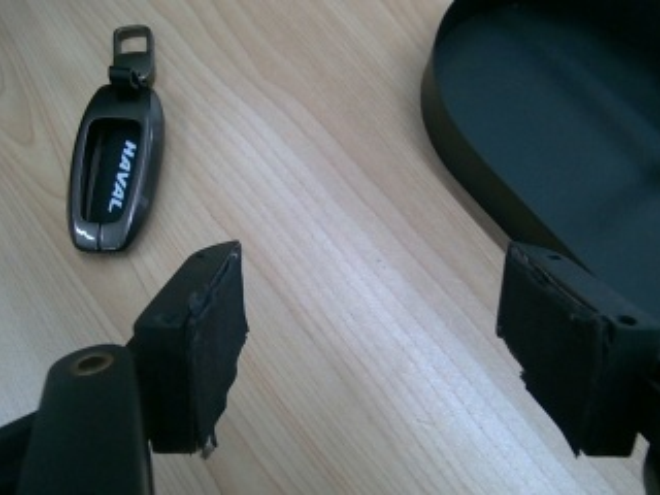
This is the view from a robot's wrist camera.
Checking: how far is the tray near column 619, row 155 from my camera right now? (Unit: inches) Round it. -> Depth: 10 inches.
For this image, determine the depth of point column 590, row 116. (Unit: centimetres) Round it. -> It's about 25 centimetres away.
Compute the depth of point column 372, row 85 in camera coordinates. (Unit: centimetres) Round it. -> Looks like 25 centimetres.
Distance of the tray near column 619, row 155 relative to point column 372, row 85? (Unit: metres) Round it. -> I'd say 0.14 metres.
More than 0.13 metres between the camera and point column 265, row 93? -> yes
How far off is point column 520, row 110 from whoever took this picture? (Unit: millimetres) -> Roughly 249 millimetres from the viewpoint.
